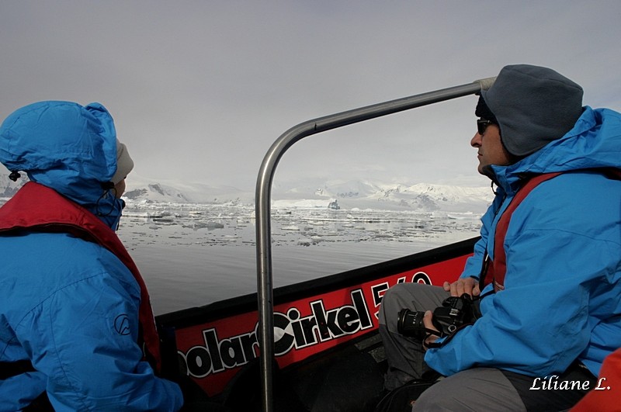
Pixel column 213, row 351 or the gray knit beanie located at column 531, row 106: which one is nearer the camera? The gray knit beanie located at column 531, row 106.
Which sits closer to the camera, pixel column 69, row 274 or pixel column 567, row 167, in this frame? Pixel column 69, row 274.
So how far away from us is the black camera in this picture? Roughly 128 centimeters.
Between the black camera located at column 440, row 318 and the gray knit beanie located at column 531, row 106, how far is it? Roughly 50 centimeters.
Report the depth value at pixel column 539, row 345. Roughly 105 centimeters.
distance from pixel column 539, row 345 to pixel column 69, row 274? Roughly 85 centimeters.
